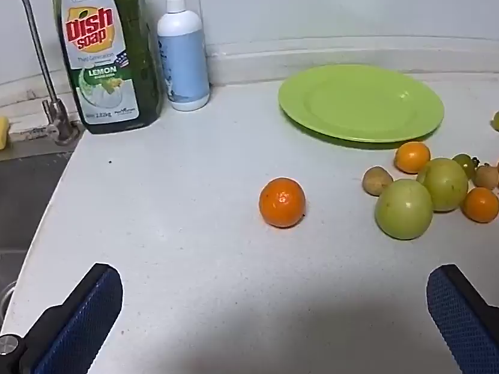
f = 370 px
the small orange fruit at (283, 197) real width (mm): 38
farther target (the small orange fruit at (283, 197), the plate at (353, 102)): plate
